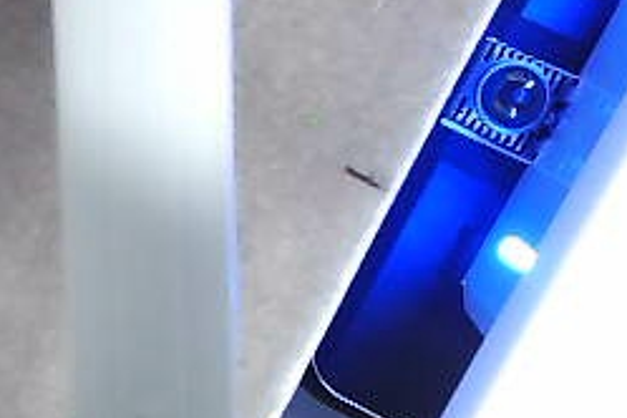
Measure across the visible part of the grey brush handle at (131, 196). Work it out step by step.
Actual span ≈ 1.7 cm
Opposite edges: (61, 198), (235, 194)
Apparent span = √((235 − 61)² + (198 − 194)²) = 174 px
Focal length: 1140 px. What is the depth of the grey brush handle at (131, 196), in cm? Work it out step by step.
Distance from the camera = focal length × actual span / apparent span = 1140 × 1.7 / 174 = 11.1 cm
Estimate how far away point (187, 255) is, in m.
0.111
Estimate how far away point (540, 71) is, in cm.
87.1
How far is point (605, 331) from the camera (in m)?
0.253
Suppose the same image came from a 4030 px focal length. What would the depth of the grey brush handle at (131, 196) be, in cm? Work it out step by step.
Distance from the camera = focal length × actual span / apparent span = 4030 × 1.7 / 174 = 39.4 cm
